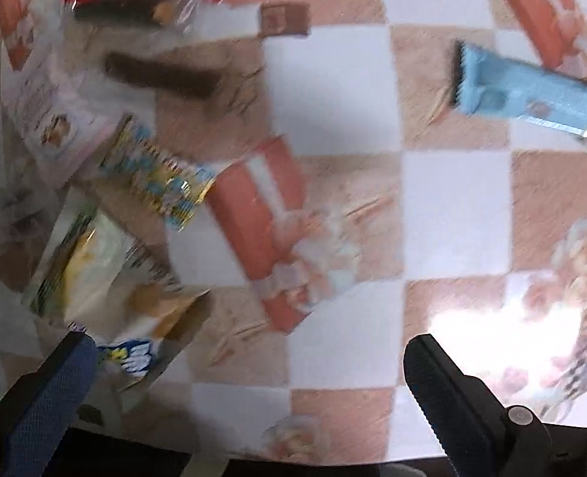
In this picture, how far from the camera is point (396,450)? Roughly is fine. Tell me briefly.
Maybe 8 inches.

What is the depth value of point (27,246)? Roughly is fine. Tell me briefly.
Depth: 8 inches.

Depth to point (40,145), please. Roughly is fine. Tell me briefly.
7 inches from the camera.

